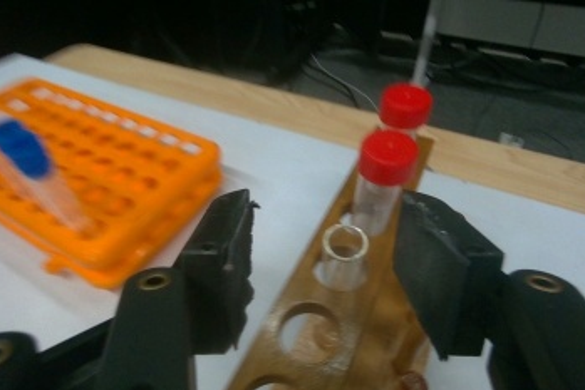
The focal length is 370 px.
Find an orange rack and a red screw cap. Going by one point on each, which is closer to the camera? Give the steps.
Orange rack: pixel (138, 168), depth ≈ 25.6 cm
Red screw cap: pixel (404, 107), depth ≈ 14.9 cm
Compare the depths: 14.9 < 25.6
Closer: red screw cap
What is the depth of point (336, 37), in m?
2.037
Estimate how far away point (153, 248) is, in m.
0.245
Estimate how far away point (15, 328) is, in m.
0.226
